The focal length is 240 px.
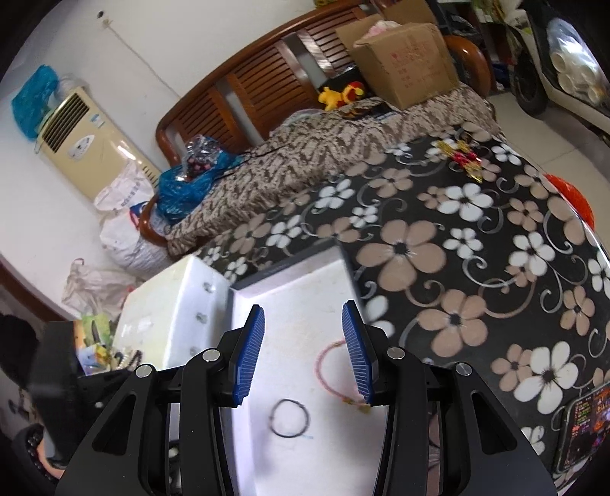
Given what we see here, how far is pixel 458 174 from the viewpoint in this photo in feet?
0.894

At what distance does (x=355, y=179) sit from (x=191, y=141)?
3.826 ft

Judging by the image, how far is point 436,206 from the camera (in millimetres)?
267

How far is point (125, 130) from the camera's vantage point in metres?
1.141

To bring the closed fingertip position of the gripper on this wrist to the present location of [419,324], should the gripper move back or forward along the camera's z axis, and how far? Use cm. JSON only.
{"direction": "forward", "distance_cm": 7.4}

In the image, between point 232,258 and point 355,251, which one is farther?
point 232,258

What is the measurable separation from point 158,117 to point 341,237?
1.596m

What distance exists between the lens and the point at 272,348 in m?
0.268

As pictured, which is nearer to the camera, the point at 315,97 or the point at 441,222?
the point at 441,222

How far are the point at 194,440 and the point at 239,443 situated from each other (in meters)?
0.221

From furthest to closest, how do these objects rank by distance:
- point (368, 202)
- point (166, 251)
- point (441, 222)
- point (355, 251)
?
point (166, 251) > point (368, 202) > point (355, 251) > point (441, 222)

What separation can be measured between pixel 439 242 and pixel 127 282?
4.816 ft

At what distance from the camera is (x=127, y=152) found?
1119mm

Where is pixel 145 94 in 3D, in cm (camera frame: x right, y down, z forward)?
(-106.0, -104.1, 100.9)

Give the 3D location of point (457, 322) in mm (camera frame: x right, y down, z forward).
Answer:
(144, 66, 182)

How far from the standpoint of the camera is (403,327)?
0.210 m

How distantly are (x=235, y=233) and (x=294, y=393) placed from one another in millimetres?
363

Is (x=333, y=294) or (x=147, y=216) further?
(x=147, y=216)

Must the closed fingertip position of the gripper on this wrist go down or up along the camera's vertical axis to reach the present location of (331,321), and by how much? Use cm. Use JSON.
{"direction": "down", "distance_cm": 4.0}

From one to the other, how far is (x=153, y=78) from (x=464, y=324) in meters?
1.804

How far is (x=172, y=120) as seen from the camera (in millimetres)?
1162

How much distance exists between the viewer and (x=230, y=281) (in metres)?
0.397

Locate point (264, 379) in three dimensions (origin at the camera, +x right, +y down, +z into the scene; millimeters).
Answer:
(-49, 150, 247)

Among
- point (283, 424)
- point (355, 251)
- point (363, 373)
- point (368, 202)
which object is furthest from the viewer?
point (368, 202)

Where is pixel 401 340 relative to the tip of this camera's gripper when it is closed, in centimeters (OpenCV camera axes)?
(9.2, 4.9, 7.5)

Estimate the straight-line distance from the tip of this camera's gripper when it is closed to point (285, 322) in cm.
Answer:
16.4

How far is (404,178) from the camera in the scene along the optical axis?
32.5 centimetres
